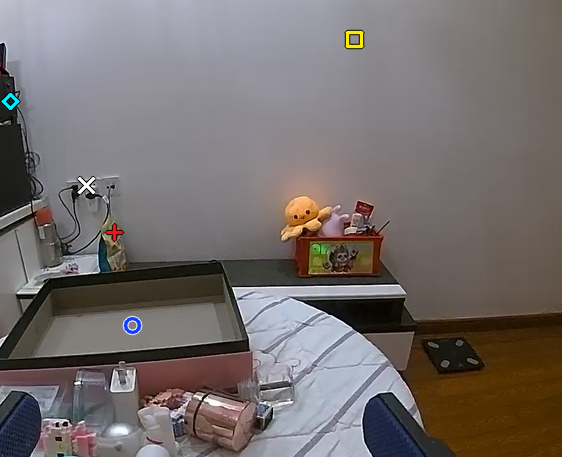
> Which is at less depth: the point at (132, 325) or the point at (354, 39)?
point at (132, 325)
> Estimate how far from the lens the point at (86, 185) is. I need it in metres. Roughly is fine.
1.5
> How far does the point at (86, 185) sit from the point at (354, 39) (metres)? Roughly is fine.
1.3
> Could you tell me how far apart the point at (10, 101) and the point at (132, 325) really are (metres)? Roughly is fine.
1.3
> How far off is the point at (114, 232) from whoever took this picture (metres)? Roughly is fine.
1.4
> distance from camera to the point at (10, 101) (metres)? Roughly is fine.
1.2
